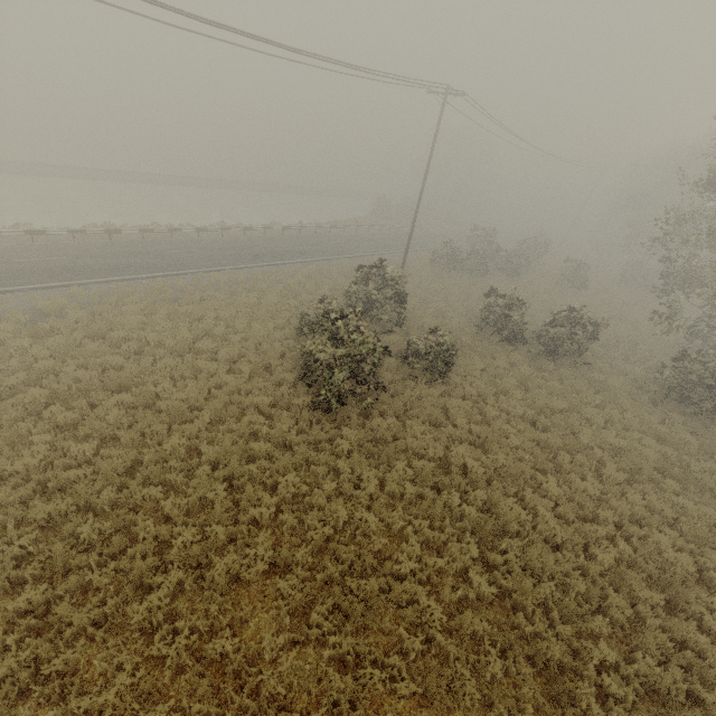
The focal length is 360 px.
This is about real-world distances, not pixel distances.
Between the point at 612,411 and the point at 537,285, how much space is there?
68.3 ft

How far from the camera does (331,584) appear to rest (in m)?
7.58

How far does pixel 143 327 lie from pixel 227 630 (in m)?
12.7

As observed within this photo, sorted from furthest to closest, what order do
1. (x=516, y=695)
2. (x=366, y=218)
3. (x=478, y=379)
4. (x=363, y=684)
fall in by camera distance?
1. (x=366, y=218)
2. (x=478, y=379)
3. (x=516, y=695)
4. (x=363, y=684)

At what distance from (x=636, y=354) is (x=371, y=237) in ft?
86.8

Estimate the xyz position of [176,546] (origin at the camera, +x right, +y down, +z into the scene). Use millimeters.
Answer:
(-3815, 3955, 7512)

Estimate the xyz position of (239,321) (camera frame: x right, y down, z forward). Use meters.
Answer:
(-5.43, -1.67, 16.48)

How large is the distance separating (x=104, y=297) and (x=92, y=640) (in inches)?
603

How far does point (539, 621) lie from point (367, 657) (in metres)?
3.84

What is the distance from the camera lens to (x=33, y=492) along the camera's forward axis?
27.0 ft

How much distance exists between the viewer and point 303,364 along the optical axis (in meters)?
13.4

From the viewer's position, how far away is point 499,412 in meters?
13.5

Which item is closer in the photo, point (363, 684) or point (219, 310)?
point (363, 684)

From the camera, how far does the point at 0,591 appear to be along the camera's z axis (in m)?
6.49

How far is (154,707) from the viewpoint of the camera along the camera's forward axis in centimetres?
545

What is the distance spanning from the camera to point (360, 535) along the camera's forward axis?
863 centimetres

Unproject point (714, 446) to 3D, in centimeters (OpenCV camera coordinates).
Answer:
(1337, 334, 1343)

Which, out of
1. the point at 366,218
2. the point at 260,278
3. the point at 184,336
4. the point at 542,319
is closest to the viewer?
the point at 184,336

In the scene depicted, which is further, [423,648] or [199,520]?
[199,520]

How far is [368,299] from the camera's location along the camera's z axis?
17953 mm

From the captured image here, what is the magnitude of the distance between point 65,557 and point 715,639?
44.4 feet

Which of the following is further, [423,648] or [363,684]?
[423,648]
